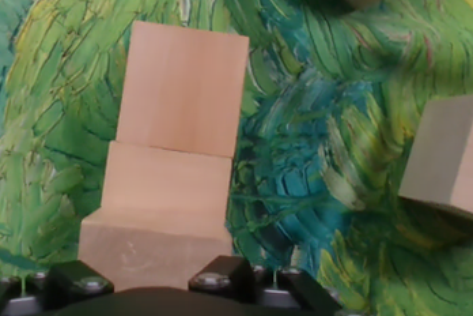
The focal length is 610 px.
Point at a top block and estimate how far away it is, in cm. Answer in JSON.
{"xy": [186, 61], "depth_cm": 29.9}
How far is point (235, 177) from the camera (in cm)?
35.2
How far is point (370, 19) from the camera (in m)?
0.349
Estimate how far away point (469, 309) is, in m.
0.355
